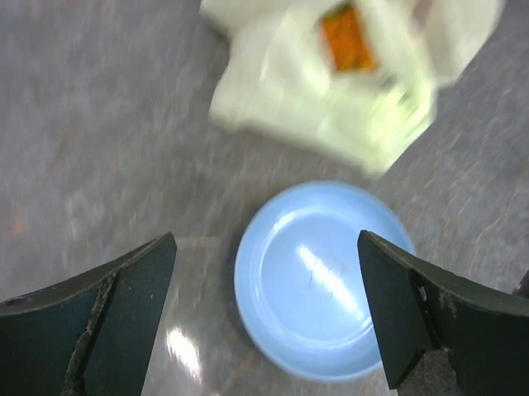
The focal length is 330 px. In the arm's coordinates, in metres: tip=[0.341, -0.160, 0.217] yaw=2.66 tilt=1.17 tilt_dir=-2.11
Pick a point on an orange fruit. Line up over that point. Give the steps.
Orange fruit: at (347, 37)
Going straight down, the gripper lands at: (244, 269)
Error right in the image ≈ 0.047 m
Error up in the image ≈ 0.116 m
Image right, in the arm's axes = (cos(yaw), sin(yaw)) = (cos(2.66), sin(2.66)) = (-0.886, 0.463)
Image up, in the arm's axes = (-sin(yaw), cos(yaw)) = (-0.463, -0.886)
Move = error right × image right + error up × image up = 0.047 × (-0.886, 0.463) + 0.116 × (-0.463, -0.886) = (-0.095, -0.081) m
Target = tip + move = (0.341, -0.160) + (-0.095, -0.081) = (0.246, -0.241) m
Length of the move = √((-0.095)² + (-0.081)²) = 0.125 m
Lined up before moving (within 0.02 m)? 0.125 ≥ 0.02, so no
